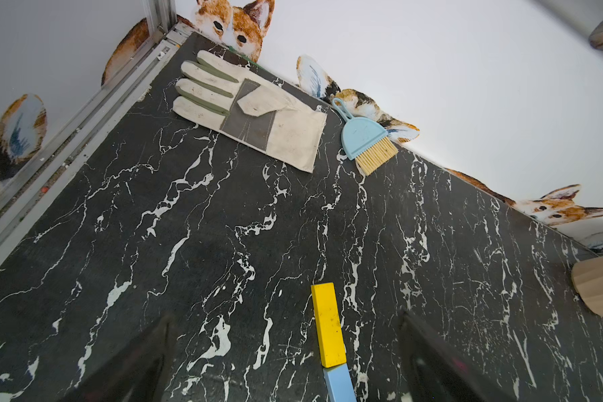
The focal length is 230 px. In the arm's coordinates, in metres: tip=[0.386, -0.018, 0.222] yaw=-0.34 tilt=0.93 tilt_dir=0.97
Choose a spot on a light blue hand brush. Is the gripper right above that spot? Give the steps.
Light blue hand brush: pixel (367, 145)
Where the gripper would land: (231, 310)
Offset right in the picture ≈ 0.230 m
Offset up in the picture ≈ 0.268 m
Picture right, in the arm's axes = (cos(yaw), sin(yaw)) = (cos(-0.34), sin(-0.34)) = (0.943, -0.333)
Picture up, in the arm's axes = (-sin(yaw), cos(yaw)) = (0.333, 0.943)
Move = offset right · picture right + offset up · picture up = 0.230 · (0.943, -0.333) + 0.268 · (0.333, 0.943) = (0.306, 0.176) m
Goal = tip + move = (0.386, -0.018) + (0.306, 0.176) = (0.692, 0.158) m
Length of the move = √(0.306² + 0.176²) = 0.353 m
Lined up (within 0.02 m)? 0.353 ≥ 0.02, so no
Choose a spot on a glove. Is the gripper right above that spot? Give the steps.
Glove: pixel (229, 99)
Where the gripper would land: (231, 310)
Offset right in the picture ≈ -0.035 m
Offset up in the picture ≈ 0.297 m
Picture right, in the arm's axes = (cos(yaw), sin(yaw)) = (cos(-0.34), sin(-0.34)) = (0.943, -0.333)
Picture up, in the arm's axes = (-sin(yaw), cos(yaw)) = (0.333, 0.943)
Move = offset right · picture right + offset up · picture up = -0.035 · (0.943, -0.333) + 0.297 · (0.333, 0.943) = (0.066, 0.292) m
Goal = tip + move = (0.386, -0.018) + (0.066, 0.292) = (0.452, 0.274) m
Length of the move = √(0.066² + 0.292²) = 0.299 m
Lined up (within 0.02 m)? 0.299 ≥ 0.02, so no
